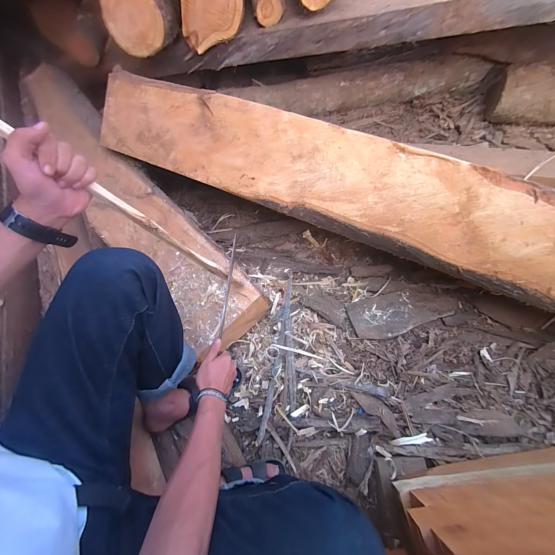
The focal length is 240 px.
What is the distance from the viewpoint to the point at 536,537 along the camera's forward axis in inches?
13.27

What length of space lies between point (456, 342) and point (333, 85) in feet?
4.091

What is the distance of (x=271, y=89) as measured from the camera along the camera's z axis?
1.221 m

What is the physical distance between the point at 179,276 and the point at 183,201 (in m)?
0.659

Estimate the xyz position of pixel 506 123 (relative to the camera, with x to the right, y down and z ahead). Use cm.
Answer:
(103.3, -69.4, 108.7)

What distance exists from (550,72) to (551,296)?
3.434 ft

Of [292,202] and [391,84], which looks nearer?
[292,202]

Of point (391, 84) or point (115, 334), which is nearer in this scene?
point (115, 334)

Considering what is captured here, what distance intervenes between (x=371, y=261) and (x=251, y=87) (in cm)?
107.3

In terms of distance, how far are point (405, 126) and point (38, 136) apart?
1.402m

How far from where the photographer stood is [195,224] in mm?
824

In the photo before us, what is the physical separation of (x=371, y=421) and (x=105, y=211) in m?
1.132

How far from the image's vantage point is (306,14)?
2.952ft

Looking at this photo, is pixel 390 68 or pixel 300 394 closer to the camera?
pixel 300 394

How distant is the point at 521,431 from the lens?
0.655 meters

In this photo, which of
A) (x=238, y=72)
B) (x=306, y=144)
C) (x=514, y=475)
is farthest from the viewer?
(x=238, y=72)

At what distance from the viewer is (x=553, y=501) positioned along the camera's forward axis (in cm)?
40.7

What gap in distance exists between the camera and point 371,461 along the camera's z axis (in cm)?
64.2

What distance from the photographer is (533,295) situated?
2.059 feet

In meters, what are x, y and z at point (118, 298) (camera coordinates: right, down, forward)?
(-0.233, 0.031, 0.354)

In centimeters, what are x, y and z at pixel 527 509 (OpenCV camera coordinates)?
(40.9, 37.9, 39.4)

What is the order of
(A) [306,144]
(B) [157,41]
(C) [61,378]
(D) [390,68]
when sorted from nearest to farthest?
(C) [61,378] < (A) [306,144] < (B) [157,41] < (D) [390,68]

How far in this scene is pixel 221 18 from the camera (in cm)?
90.2
